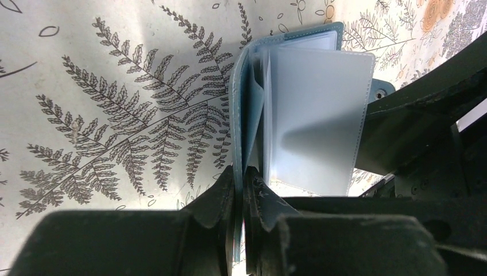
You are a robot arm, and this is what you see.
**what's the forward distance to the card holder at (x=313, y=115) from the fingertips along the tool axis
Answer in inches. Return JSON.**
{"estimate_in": 0.9}

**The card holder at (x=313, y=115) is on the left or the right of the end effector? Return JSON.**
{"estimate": "right"}

